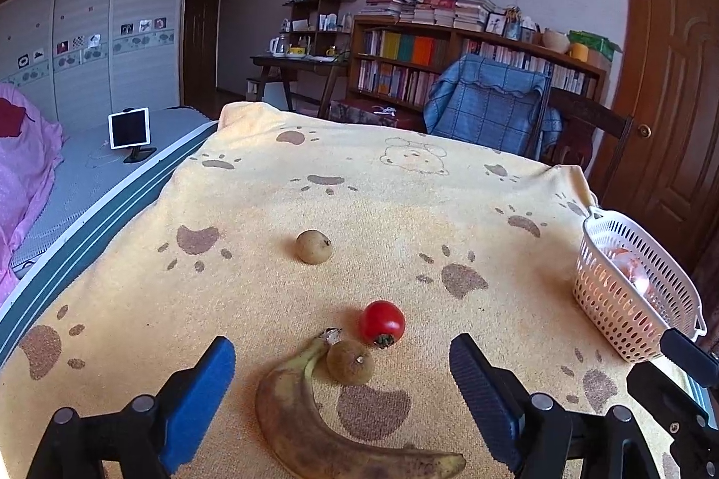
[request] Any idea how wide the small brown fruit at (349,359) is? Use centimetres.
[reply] I'd put it at 2.6 centimetres.
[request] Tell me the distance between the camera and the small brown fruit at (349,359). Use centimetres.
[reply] Close to 16.3 centimetres.
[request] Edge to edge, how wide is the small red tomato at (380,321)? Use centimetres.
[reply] 2.9 centimetres
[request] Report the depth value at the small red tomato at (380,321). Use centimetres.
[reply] Estimated at 18.6 centimetres.
